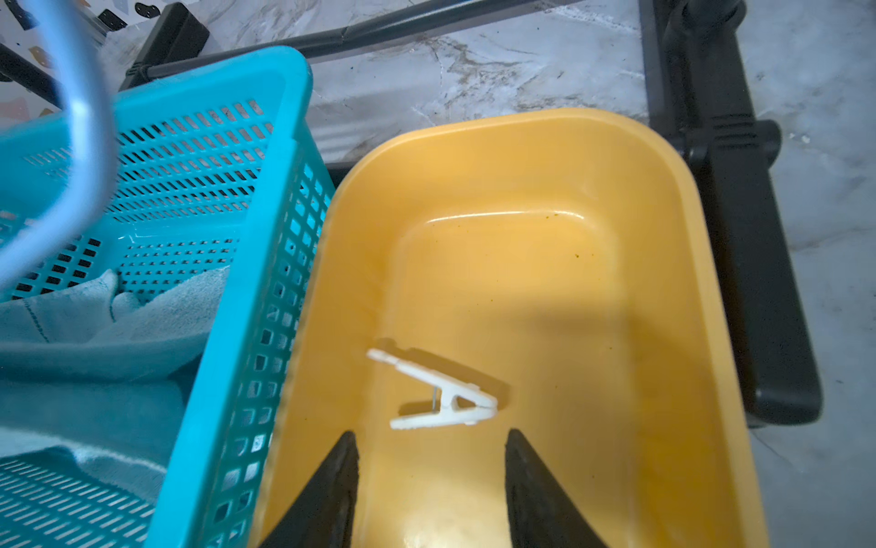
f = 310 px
Operator: If the gripper were to line up with the white clothespin, would it shift left or right? Use a full sentence.
Robot: Measured against the claw, the white clothespin lies right.
Operator: Exercise: find the lateral displacement from the fingertips to the yellow tub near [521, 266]. I need it in centimeters. Use a full sentence.
Robot: The lateral move that lines the hand up with the yellow tub is 5.2 centimeters right.
Operator: From the hand camera, give the yellow tub's vertical offset from the gripper centerline. I need it in centimeters. Use a full sentence.
Robot: The vertical component of the yellow tub's offset from the gripper axis, in the wrist image, is 0.9 centimeters up.
Operator: After going 5 centimeters forward, am I still short of the yellow tub? Return a boolean.
Robot: True
